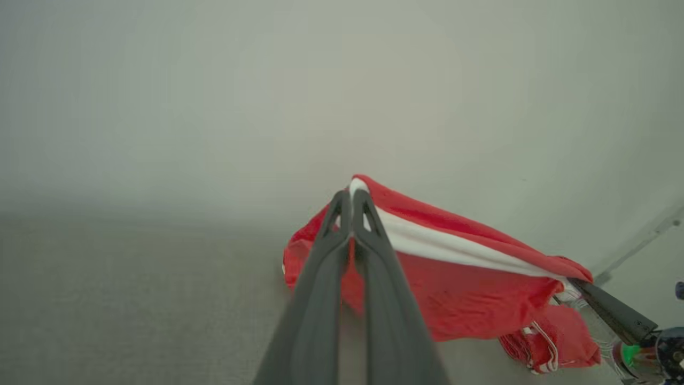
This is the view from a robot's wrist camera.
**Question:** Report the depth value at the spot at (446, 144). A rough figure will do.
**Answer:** 19 inches.

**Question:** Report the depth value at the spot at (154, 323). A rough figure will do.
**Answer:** 9 inches.

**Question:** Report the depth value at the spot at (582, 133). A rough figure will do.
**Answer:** 22 inches.

